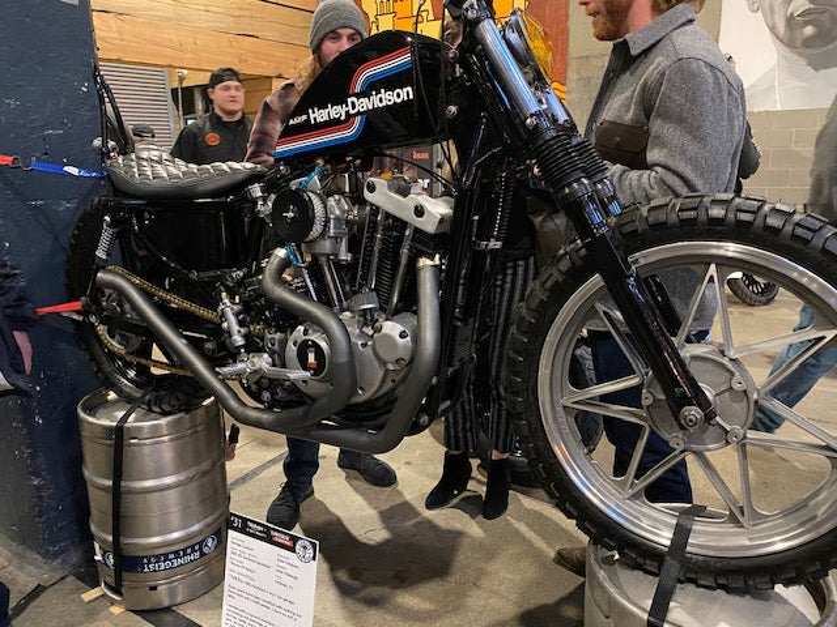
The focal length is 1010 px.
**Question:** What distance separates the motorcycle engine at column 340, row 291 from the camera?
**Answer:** 2610 millimeters

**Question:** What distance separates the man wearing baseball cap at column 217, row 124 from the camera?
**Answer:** 4758 millimeters

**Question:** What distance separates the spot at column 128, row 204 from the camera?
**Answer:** 2904 millimeters

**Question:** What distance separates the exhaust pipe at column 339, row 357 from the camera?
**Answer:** 2498 millimeters

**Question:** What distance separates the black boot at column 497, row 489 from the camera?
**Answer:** 3382 millimeters

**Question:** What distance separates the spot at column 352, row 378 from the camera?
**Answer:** 2523 millimeters

